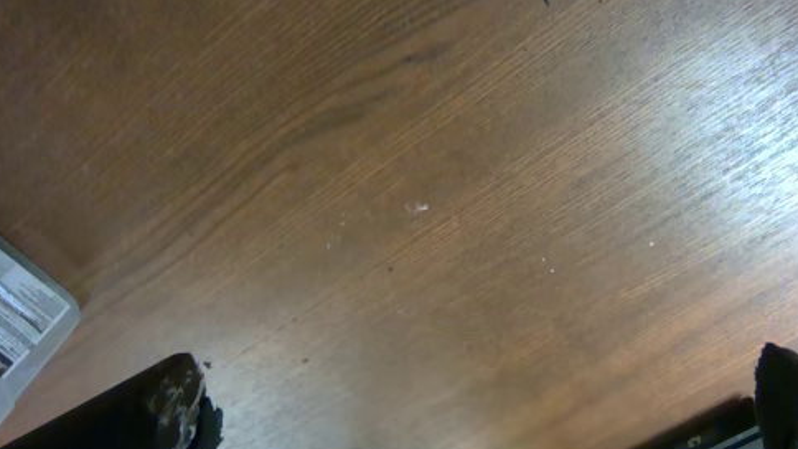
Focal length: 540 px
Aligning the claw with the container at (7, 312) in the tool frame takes 22.8 centimeters to the left and 9.6 centimeters down.
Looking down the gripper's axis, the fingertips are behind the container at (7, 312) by 14.3 centimeters.
